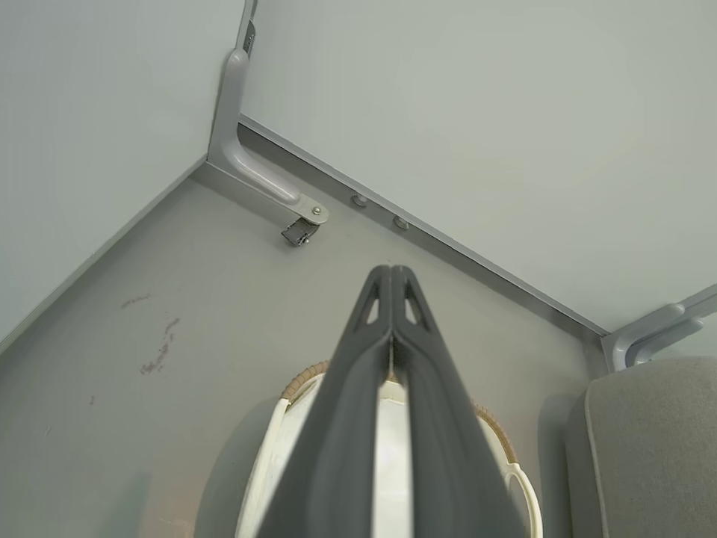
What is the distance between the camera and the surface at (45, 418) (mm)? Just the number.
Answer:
389
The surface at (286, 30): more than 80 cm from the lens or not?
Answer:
no
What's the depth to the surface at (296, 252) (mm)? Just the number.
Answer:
648
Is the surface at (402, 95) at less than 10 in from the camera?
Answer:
no
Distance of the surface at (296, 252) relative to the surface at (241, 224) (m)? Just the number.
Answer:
0.102
